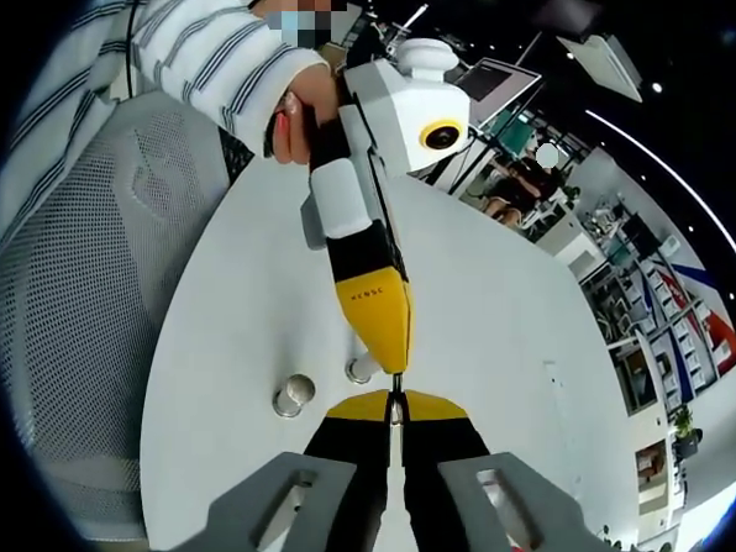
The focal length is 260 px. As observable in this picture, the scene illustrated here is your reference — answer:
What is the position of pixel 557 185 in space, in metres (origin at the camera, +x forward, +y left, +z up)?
(1.856, -1.744, 0.847)

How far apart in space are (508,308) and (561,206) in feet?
11.422

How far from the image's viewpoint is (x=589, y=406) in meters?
0.381

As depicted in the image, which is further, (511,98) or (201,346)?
(511,98)

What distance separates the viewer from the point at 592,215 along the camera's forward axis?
3.136 meters

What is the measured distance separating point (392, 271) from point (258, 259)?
0.698ft

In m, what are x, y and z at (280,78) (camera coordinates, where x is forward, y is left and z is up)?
(0.119, 0.055, 0.119)

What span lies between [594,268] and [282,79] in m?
4.238

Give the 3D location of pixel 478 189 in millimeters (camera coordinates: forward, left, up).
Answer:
(2180, -1016, 807)

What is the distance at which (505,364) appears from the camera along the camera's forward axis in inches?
13.43

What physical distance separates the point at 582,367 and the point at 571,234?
3.013 meters

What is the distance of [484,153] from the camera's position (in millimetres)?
1608

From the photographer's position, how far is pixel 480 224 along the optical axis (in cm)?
61.1

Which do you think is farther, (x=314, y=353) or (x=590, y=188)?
(x=590, y=188)

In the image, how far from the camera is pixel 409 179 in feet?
1.866

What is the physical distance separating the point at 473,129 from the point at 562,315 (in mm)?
539

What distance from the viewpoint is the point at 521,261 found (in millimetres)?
606

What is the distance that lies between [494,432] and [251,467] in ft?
0.909

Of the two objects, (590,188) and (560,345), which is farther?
(590,188)

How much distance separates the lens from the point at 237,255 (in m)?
0.261

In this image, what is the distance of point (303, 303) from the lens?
0.865 feet

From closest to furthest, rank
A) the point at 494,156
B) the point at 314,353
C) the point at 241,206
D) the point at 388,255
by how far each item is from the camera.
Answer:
the point at 388,255
the point at 314,353
the point at 241,206
the point at 494,156

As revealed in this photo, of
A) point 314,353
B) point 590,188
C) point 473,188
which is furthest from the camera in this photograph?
point 590,188
